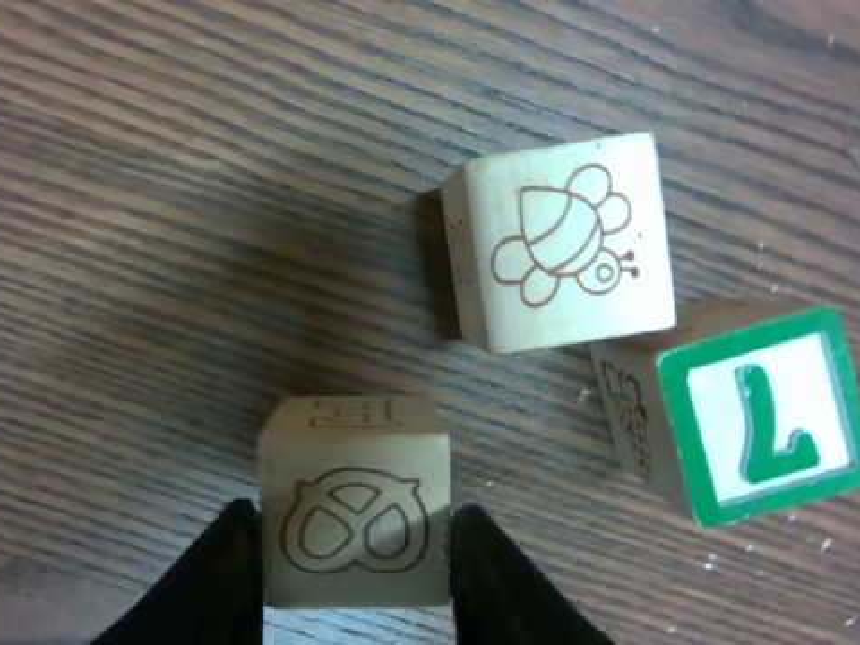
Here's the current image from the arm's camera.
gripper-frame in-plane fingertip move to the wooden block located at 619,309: right by 3.8 cm and up by 3.6 cm
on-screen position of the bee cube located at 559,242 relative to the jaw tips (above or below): above
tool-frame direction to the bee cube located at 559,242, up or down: up
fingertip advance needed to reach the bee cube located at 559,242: 1.2 cm
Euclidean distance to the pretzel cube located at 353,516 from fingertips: 1.1 cm
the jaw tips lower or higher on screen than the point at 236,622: higher
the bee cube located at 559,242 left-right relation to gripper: right
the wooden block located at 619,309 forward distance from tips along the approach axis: 0.9 cm
